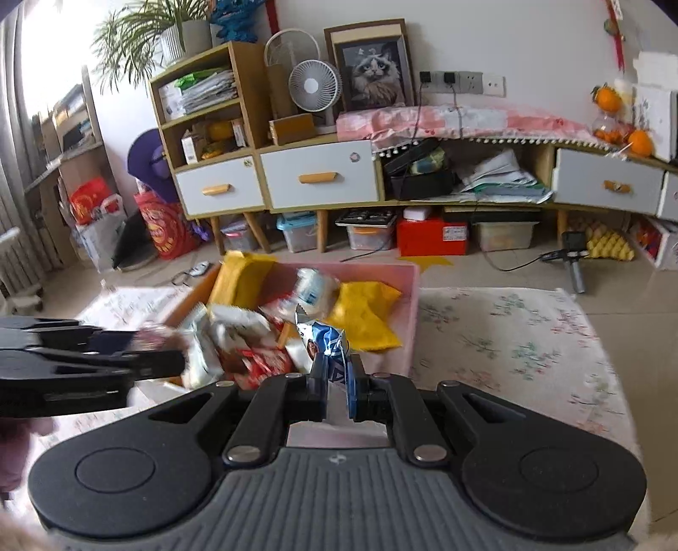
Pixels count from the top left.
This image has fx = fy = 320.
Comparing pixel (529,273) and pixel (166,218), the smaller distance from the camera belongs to pixel (529,273).
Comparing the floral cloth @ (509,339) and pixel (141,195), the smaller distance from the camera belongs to the floral cloth @ (509,339).
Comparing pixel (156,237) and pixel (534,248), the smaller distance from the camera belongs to pixel (534,248).
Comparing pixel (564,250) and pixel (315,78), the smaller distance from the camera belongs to pixel (564,250).
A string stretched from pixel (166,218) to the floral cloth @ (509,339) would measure 1.38m.
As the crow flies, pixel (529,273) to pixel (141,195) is 1.55m.
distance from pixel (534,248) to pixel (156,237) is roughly 1.56m
